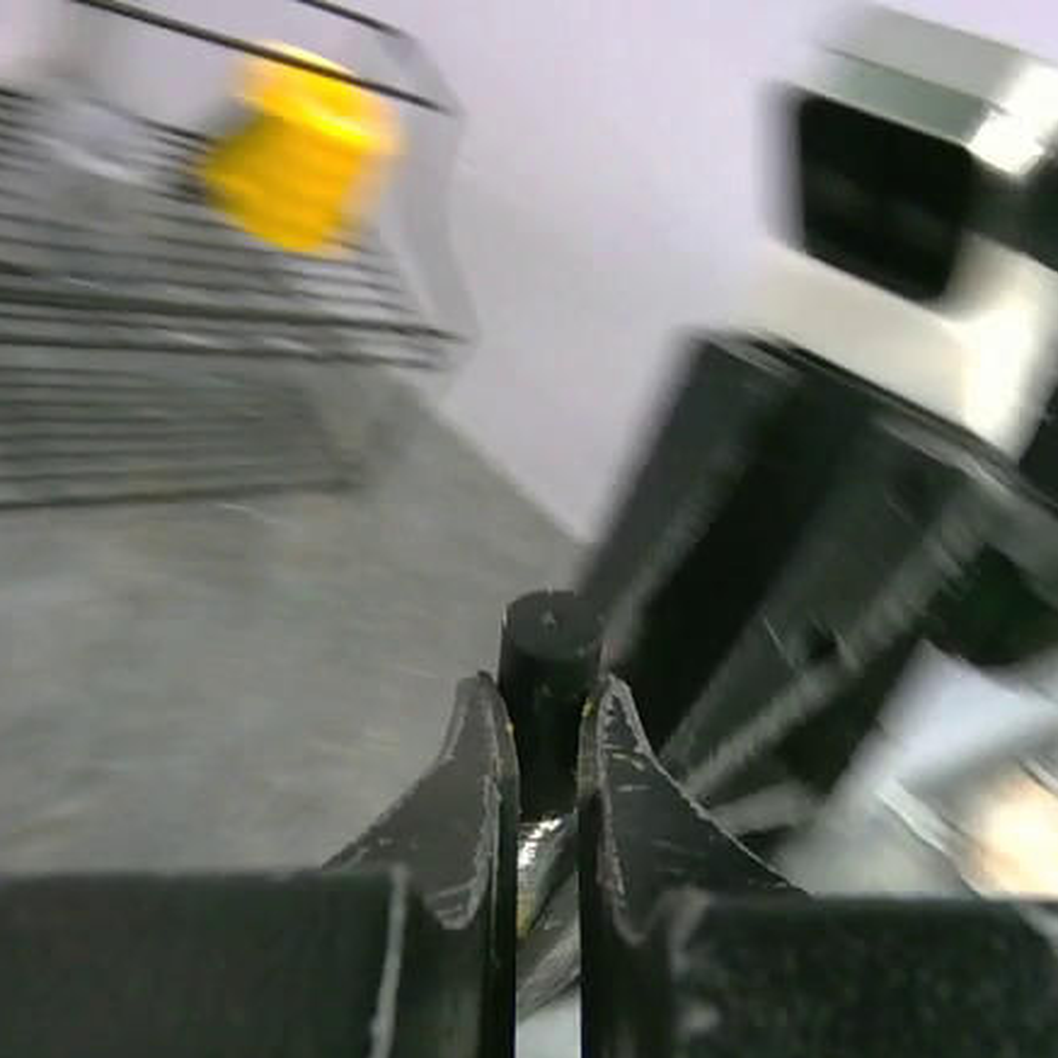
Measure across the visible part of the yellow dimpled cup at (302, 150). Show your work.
Actual size: about 10.3 cm
Endpoints: (263, 237), (336, 79)
Size in the image = sqrt((336 - 263)^2 + (237 - 79)^2) = 174 px
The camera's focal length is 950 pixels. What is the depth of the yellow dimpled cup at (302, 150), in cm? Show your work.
Distance from the camera = focal length * actual size / size in the image = 950 * 10.3 / 174 = 56.2 cm
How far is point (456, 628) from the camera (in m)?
0.681
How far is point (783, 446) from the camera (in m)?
0.191
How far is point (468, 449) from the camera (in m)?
0.804
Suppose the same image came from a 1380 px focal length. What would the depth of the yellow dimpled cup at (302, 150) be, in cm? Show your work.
Distance from the camera = focal length * actual size / size in the image = 1380 * 10.3 / 174 = 81.7 cm
